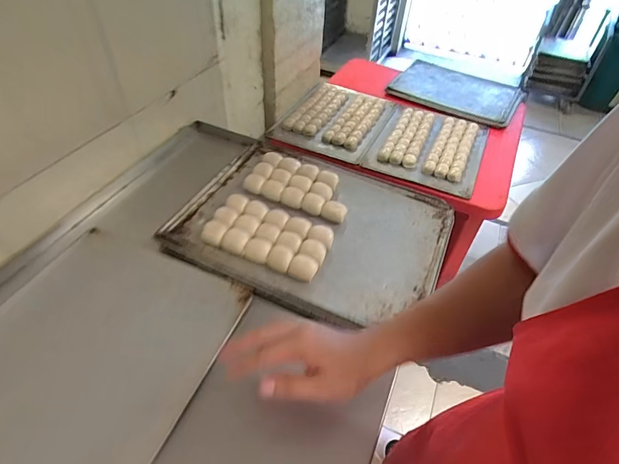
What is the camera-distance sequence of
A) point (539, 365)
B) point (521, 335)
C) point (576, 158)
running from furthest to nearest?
point (576, 158) → point (521, 335) → point (539, 365)

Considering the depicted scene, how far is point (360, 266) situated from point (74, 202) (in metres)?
0.602

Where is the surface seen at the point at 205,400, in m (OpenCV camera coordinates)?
(-0.136, 0.220, 0.477)

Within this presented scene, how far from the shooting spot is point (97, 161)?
2.476 feet

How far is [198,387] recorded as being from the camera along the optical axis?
47.8cm

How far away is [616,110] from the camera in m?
0.266

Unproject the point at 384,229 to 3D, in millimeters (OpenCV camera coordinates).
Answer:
(145, -4, 700)

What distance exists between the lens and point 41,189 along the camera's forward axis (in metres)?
0.685

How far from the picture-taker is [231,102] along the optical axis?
1080 millimetres

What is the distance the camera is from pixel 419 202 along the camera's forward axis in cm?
74.5

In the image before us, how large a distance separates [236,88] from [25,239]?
67.8cm

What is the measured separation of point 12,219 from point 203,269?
354 millimetres

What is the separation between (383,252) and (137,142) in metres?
0.567

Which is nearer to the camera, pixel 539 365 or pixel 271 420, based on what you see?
pixel 539 365

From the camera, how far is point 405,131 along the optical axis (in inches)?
50.19

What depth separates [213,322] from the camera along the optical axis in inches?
21.29

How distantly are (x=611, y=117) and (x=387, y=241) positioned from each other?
1.423ft

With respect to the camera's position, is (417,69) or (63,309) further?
(417,69)

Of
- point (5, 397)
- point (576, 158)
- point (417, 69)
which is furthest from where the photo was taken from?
point (417, 69)

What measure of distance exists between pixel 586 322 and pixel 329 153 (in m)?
1.042

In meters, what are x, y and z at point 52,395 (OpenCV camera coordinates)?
(-0.324, 0.206, 0.461)

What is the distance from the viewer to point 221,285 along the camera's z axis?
59.5 centimetres
